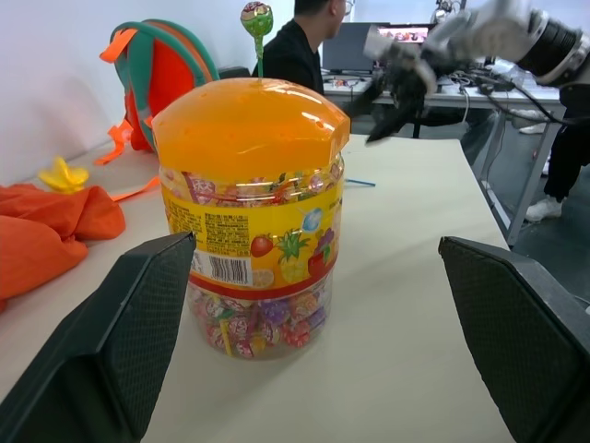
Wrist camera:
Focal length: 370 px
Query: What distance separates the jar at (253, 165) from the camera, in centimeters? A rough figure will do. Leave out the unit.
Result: 21
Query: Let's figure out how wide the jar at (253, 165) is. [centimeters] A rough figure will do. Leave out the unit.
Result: 12
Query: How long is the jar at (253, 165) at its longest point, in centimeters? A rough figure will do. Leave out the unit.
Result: 21
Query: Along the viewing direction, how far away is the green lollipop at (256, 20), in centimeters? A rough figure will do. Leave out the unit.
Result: 29
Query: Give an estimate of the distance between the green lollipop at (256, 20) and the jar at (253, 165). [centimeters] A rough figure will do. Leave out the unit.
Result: 16
